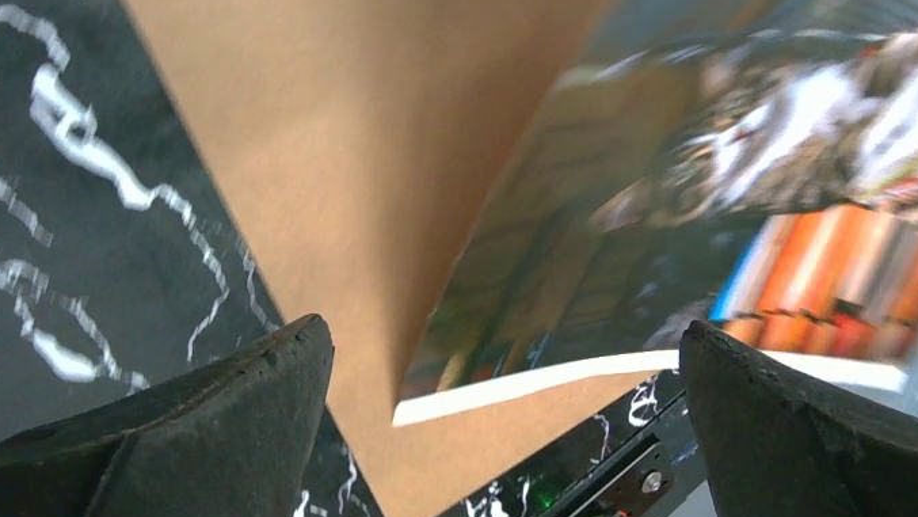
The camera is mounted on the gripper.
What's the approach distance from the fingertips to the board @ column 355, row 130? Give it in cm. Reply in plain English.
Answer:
Only counting the approach direction, the board @ column 355, row 130 is forward of the fingertip plane by 11.3cm.
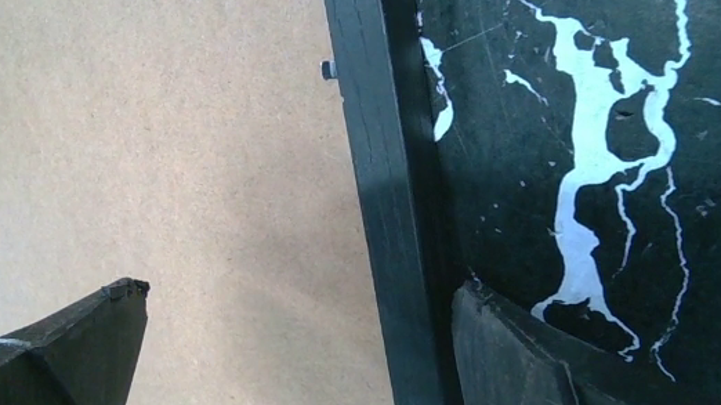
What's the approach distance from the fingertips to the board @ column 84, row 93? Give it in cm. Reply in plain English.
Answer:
Only counting the approach direction, the board @ column 84, row 93 is forward of the fingertip plane by 8.8cm.
